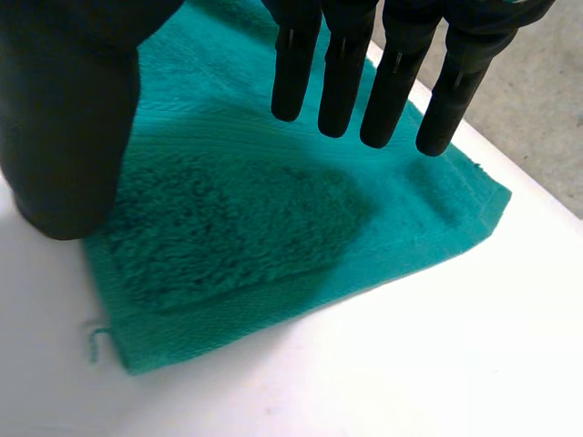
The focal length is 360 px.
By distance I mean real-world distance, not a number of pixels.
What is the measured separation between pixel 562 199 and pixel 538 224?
29.0 cm

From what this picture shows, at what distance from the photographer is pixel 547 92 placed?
22.40 inches

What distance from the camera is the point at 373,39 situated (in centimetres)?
66.8

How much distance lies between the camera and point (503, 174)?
18.80 inches

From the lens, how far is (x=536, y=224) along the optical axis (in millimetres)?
386

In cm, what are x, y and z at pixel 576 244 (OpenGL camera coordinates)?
(34.6, -3.5, -42.7)

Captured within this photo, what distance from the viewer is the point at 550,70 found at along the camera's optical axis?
0.558 meters

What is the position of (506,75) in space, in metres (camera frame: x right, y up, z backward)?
(0.361, 0.233, -0.588)

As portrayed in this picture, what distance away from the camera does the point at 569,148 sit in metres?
0.579

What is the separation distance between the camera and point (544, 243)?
1.139 feet

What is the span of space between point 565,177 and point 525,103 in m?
0.143

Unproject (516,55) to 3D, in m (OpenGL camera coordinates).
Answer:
(0.367, 0.259, -0.573)

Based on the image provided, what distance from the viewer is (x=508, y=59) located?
1.901 feet

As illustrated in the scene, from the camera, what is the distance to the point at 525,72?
0.574 meters
